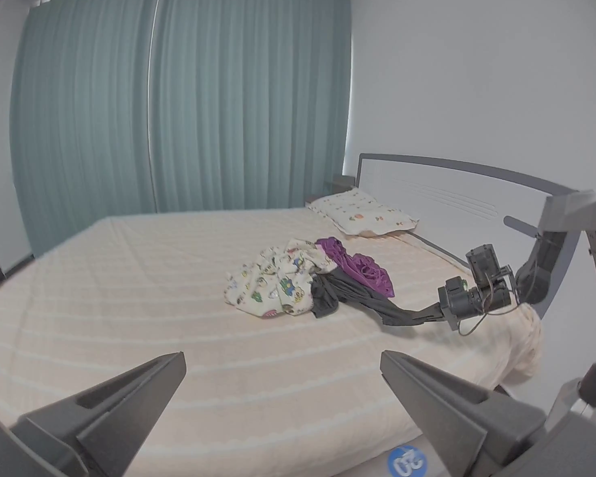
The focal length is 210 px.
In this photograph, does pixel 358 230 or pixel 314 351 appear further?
pixel 358 230

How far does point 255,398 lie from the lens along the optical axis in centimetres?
29.1

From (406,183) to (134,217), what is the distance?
1783mm

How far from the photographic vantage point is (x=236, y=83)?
1.42m

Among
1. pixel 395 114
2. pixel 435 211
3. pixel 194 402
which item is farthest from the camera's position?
pixel 395 114

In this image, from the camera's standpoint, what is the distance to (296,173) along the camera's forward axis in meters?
1.87

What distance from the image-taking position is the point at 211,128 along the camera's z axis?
1.50 metres

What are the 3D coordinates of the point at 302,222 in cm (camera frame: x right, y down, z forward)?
(2.6, -9.5, 125.3)

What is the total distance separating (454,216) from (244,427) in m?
1.10

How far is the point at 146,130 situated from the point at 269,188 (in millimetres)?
1145

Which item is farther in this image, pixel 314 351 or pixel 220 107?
pixel 220 107

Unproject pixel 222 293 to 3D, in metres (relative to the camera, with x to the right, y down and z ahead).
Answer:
(-0.211, 0.154, 0.556)

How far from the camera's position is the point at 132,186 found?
4.751ft

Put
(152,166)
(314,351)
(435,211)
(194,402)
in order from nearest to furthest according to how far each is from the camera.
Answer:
(194,402) < (314,351) < (435,211) < (152,166)

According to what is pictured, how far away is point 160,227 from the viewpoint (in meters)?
1.05

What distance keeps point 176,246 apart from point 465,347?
1.05 meters

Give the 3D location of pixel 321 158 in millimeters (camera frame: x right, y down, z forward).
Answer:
(223, -740, 1890)

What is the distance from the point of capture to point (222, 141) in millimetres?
1565

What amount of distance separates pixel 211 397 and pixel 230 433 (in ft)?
0.23

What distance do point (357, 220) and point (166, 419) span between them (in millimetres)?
1082

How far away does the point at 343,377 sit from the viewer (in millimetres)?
347

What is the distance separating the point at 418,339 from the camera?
441mm

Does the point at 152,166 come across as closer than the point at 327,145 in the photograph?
Yes
